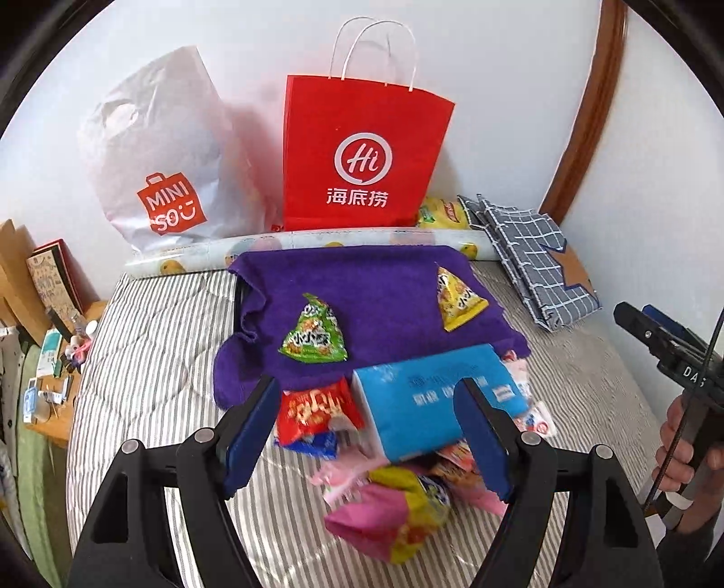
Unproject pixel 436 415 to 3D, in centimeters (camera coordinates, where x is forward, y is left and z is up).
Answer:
(21.0, -5.6, -8.8)

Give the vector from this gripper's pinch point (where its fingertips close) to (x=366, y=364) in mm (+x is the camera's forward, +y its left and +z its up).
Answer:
(166, 1, -27)

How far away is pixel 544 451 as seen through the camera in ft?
0.204

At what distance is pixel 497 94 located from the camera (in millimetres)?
396

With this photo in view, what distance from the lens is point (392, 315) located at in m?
0.361

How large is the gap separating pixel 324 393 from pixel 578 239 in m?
0.748

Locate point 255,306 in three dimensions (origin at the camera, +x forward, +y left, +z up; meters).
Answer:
(0.313, 0.133, 0.001)

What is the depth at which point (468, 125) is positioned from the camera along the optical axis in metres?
0.448

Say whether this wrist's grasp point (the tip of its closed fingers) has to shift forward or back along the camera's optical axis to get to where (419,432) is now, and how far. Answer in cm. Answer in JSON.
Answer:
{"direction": "forward", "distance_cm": 6.8}

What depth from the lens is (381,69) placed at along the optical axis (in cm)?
33.9

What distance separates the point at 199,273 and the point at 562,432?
1.820ft

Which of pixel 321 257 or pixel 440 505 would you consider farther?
pixel 321 257

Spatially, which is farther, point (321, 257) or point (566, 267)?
point (566, 267)

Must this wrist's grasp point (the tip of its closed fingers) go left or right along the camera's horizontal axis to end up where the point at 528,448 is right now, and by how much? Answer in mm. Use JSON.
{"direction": "right", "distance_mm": 48}

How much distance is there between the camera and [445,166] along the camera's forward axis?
0.513m

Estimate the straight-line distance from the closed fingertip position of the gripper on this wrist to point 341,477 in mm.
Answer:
97

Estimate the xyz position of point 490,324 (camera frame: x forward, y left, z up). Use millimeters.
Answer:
(352, -166, -24)

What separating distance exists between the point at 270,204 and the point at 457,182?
39.5cm

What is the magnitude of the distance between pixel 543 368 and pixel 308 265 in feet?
1.227

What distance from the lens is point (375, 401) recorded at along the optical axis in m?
0.213

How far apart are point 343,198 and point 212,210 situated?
198 mm

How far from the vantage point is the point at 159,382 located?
0.235 meters

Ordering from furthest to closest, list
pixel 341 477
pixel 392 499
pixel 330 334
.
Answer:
pixel 330 334 → pixel 341 477 → pixel 392 499

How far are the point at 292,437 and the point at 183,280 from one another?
295mm

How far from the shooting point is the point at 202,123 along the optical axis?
0.766ft

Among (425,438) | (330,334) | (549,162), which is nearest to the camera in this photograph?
(425,438)

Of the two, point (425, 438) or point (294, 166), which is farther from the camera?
point (294, 166)
